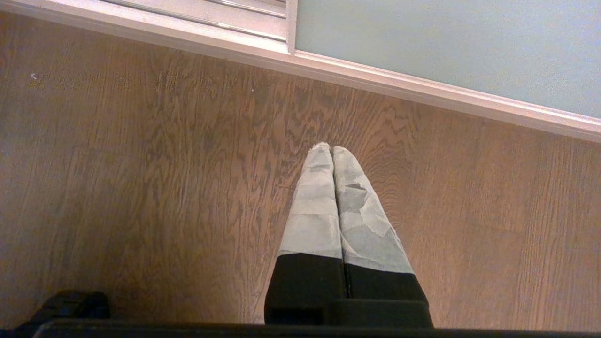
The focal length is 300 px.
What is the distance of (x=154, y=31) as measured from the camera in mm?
523

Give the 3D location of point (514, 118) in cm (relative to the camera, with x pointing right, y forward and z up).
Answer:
(41.1, 57.8, 9.8)

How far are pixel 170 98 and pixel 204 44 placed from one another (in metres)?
0.12

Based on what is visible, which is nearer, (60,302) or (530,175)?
(60,302)

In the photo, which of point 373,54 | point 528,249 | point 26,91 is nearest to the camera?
point 373,54

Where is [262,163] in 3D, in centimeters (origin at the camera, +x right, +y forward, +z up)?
(-7.5, 57.1, 1.1)

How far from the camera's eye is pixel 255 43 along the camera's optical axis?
0.51m

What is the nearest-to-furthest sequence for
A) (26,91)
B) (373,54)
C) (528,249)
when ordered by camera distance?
(373,54), (26,91), (528,249)

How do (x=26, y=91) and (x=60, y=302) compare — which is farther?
(x=26, y=91)

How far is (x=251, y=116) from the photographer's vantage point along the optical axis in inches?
22.47

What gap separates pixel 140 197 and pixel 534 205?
0.77 meters

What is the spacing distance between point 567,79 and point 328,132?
372 millimetres

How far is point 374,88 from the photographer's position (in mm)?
571

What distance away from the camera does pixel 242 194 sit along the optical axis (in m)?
0.57

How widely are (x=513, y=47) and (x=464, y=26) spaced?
82 millimetres

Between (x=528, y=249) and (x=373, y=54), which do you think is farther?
(x=528, y=249)

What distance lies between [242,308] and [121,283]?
0.748ft

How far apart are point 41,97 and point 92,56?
0.12 metres

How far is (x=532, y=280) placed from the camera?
0.60 metres

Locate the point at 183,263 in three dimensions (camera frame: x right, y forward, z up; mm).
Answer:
(-221, 562, -176)

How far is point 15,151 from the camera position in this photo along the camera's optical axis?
1.789ft

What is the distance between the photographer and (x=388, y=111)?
0.58 meters

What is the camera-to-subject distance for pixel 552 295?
60.3 centimetres
